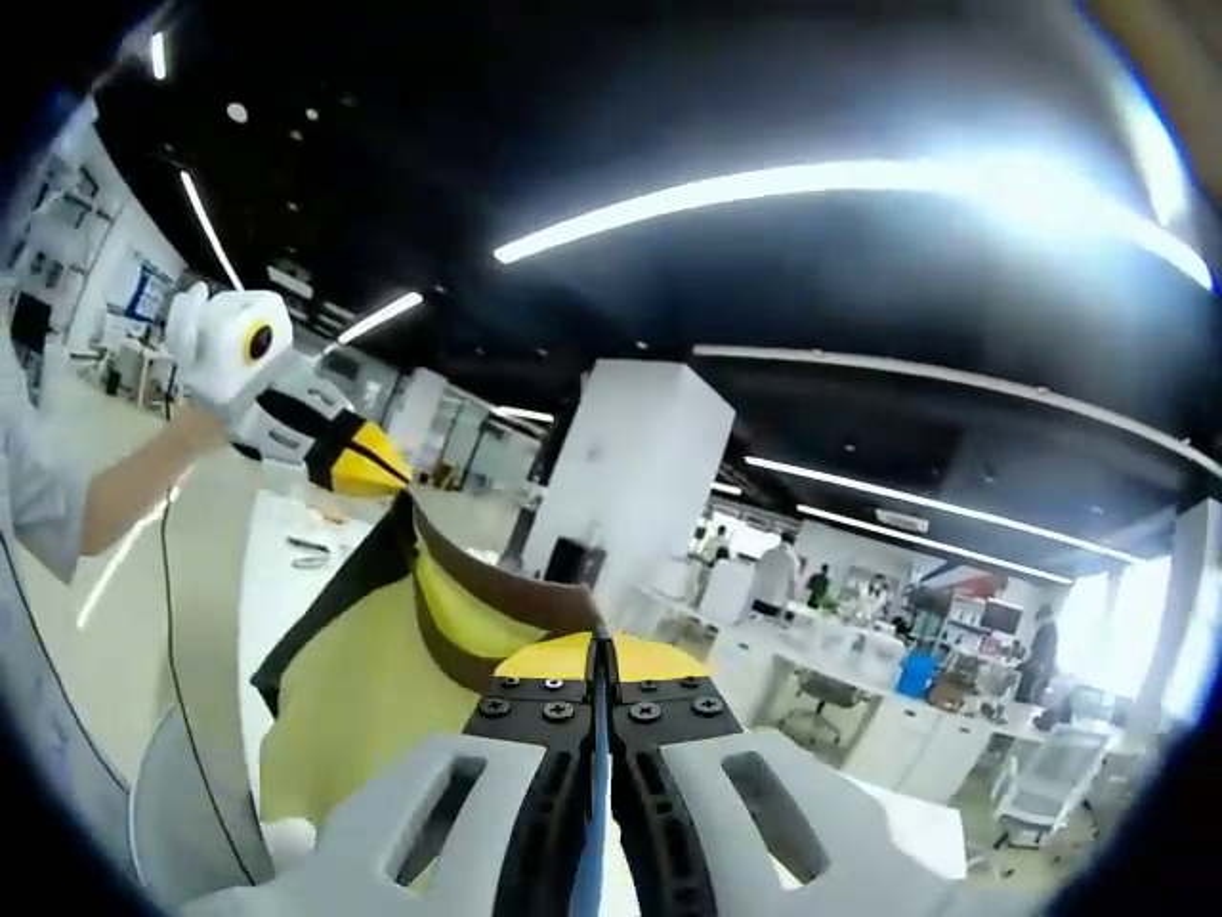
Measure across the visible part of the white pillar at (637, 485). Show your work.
True span ≈ 141.1 cm
Endpoints: (560, 457), (701, 509)
Apparent span = √((701 - 560)² + (509 - 457)²) = 150 px
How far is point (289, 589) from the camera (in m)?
0.74
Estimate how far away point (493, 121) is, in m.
1.55
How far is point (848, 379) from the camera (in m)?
2.62
